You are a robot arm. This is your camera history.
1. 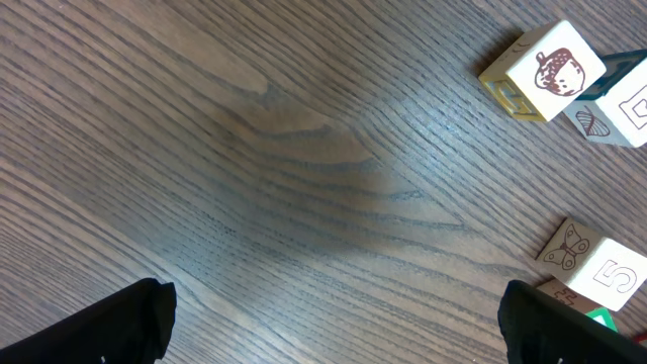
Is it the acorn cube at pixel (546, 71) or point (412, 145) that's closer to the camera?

the acorn cube at pixel (546, 71)

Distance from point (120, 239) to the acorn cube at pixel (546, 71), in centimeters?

about 23.8 centimeters

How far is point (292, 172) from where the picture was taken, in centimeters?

about 18.3 centimeters

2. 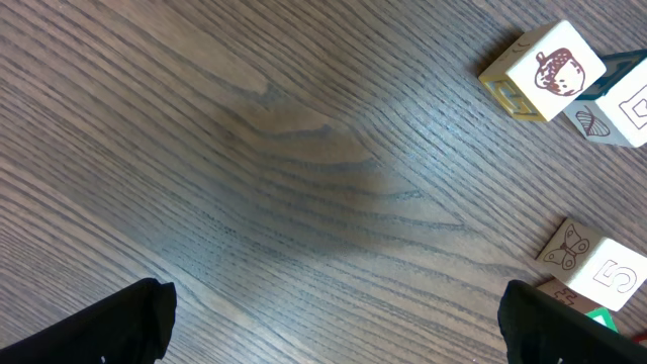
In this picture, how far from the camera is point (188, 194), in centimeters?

about 18.7 centimeters

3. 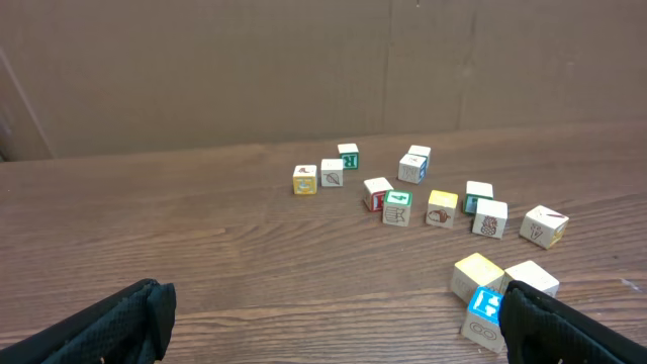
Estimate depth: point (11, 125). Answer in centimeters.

about 62.1 centimeters

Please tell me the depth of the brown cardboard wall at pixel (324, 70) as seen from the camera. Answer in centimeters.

about 57.6 centimeters

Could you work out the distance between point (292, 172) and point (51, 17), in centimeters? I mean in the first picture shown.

about 14.7 centimeters

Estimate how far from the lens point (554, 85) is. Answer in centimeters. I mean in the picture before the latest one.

about 13.9 centimeters

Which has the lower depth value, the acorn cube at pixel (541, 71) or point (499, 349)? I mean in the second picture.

the acorn cube at pixel (541, 71)

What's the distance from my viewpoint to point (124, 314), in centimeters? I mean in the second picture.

about 7.5 centimeters

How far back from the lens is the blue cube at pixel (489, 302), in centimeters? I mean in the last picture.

about 25.2 centimeters

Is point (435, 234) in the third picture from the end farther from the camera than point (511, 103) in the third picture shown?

no

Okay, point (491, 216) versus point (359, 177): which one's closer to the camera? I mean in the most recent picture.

point (491, 216)

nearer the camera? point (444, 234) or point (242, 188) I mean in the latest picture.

point (444, 234)

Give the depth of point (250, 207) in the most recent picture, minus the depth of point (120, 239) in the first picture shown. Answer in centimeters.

23.9 centimeters

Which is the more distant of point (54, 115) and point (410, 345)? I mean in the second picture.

point (410, 345)

